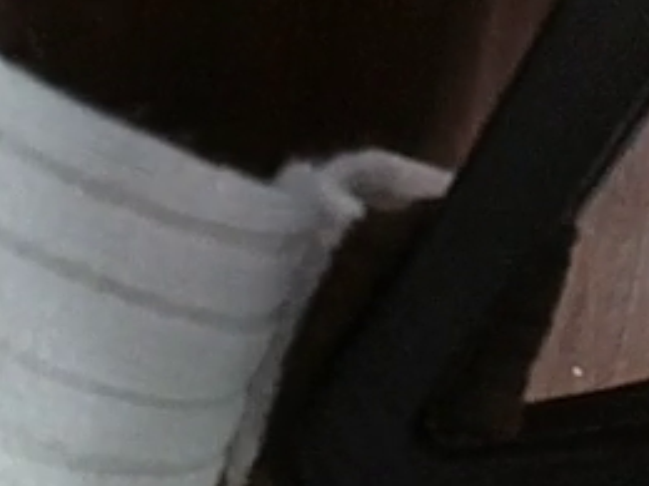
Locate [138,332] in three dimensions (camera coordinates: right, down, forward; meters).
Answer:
(-0.016, 0.008, 0.069)

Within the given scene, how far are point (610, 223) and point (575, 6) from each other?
98mm

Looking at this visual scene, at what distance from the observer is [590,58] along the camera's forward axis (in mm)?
67

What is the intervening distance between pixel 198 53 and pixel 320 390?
0.036 meters

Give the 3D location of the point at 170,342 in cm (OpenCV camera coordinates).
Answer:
(-1.3, 0.9, 7.2)

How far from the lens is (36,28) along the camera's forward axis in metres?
0.062

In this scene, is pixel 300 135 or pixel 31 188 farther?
pixel 300 135

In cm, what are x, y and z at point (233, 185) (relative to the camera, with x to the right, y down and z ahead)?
(-0.8, -0.5, 7.6)

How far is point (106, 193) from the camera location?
6.6 cm

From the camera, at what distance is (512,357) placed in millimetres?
83

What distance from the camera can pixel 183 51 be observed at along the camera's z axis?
0.073 m

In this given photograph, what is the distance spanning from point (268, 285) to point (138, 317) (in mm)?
15

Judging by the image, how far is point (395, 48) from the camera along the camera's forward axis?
95mm

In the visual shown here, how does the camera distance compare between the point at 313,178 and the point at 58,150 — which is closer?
the point at 58,150

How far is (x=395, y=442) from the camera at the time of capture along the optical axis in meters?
0.083

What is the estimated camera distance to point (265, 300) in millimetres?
79

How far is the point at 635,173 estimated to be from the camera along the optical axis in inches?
6.37

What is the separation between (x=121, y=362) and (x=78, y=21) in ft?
0.094

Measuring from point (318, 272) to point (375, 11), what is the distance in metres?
0.031

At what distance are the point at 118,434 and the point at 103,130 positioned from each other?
2.6 centimetres

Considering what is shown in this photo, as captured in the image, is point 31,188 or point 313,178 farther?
point 313,178
